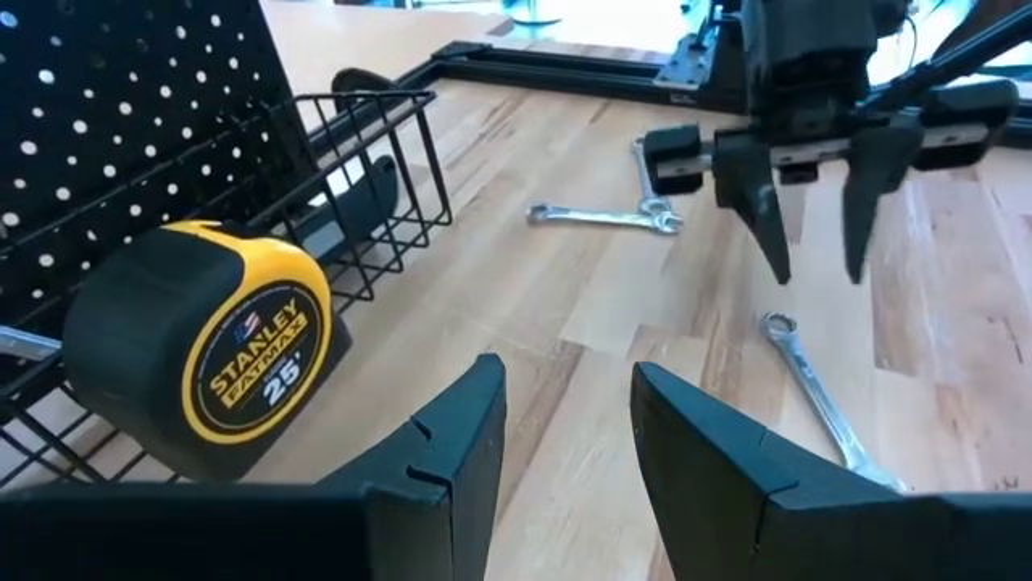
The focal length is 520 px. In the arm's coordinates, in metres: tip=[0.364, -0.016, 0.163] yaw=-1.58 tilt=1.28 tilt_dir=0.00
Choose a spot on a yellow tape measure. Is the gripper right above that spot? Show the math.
Yellow tape measure: at (242, 349)
Where the gripper would land: below the image
Gap right in the image ~ -0.103 m
Gap up in the image ~ 0.050 m
Image right, in the arm's axes = (cos(yaw), sin(yaw)) = (cos(-1.58), sin(-1.58)) = (-0.009, -1.000)
Image up, in the arm's axes = (-sin(yaw), cos(yaw)) = (1.000, -0.009)
Move = gap right * image right + gap up * image up = -0.103 * (-0.009, -1.000) + 0.050 * (1.000, -0.009) = (0.051, 0.103) m
Target = tip + move = (0.364, -0.016) + (0.051, 0.103) = (0.415, 0.087) m
Length of the move = sqrt(0.051**2 + 0.103**2) = 0.115 m
Lined up (within 0.02 m)? 0.115 >= 0.02, so no
